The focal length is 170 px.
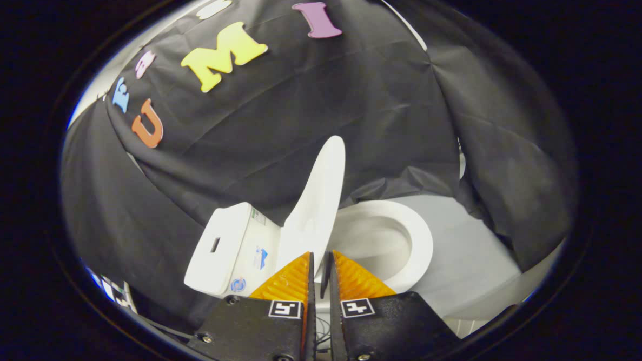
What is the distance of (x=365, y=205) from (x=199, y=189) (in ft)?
3.921

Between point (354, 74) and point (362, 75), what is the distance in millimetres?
39

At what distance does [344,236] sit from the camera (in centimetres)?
55.3

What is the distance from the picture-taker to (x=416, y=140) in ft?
2.780

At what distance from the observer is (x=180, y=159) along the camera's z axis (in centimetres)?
88.4

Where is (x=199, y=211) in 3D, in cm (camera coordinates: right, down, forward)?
(-100.3, 28.2, 115.7)

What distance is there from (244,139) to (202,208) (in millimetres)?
816

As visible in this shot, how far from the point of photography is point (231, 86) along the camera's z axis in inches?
25.00

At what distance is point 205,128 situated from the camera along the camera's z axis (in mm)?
777

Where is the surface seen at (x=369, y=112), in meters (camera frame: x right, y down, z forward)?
(0.249, -0.405, 0.817)

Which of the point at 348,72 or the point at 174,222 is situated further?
the point at 174,222

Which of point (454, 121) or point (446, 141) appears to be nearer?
point (454, 121)

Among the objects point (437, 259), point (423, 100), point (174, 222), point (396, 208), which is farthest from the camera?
point (174, 222)

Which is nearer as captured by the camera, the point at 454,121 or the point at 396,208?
the point at 396,208

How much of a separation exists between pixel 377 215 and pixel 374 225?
0.057m

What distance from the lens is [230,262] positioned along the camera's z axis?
1.153ft

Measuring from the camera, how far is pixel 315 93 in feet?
2.399

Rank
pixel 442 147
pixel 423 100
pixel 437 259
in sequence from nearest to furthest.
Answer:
pixel 437 259
pixel 423 100
pixel 442 147

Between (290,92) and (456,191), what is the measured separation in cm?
112.0

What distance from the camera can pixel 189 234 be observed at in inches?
39.56

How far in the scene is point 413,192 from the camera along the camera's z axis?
3.333ft

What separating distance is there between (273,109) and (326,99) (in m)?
0.262

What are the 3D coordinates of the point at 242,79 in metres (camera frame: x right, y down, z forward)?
(-0.369, -0.550, 0.618)
